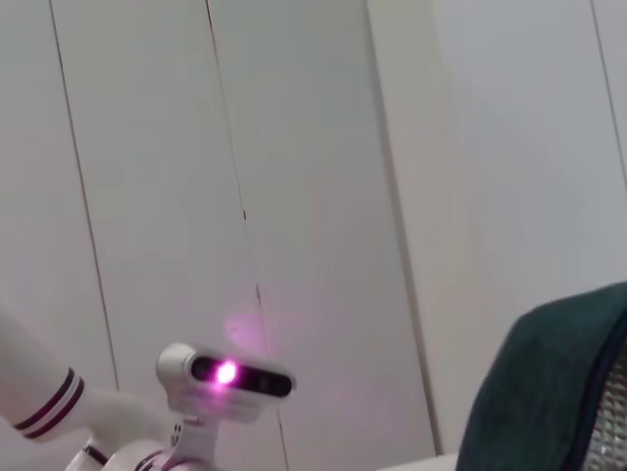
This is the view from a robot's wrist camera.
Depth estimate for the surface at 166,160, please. 133 cm
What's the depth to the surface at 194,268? 135 cm
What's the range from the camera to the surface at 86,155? 133 cm
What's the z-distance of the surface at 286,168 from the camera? 133 cm
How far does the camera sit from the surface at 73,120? 133 cm
